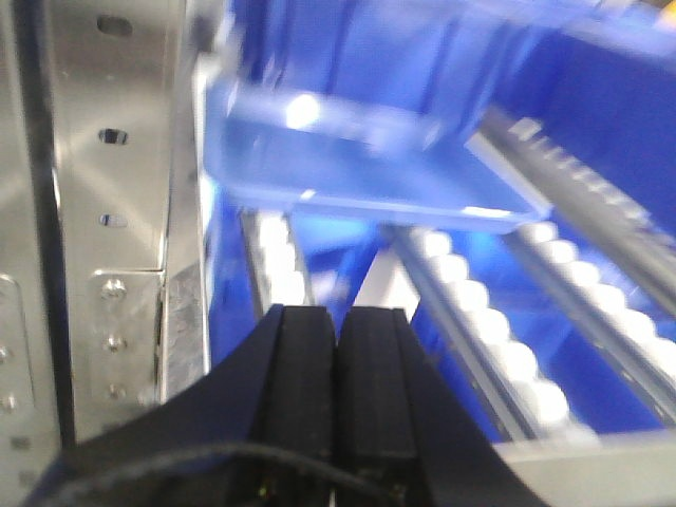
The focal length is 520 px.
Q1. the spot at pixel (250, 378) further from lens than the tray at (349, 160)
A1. nope

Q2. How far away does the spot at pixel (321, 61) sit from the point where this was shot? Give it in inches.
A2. about 23.6 inches

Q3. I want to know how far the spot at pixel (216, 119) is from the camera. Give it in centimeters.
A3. about 53.5 centimeters

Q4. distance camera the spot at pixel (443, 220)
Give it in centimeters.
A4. about 48.4 centimeters

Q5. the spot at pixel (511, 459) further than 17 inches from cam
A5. nope

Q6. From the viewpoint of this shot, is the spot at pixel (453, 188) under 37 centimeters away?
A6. nope

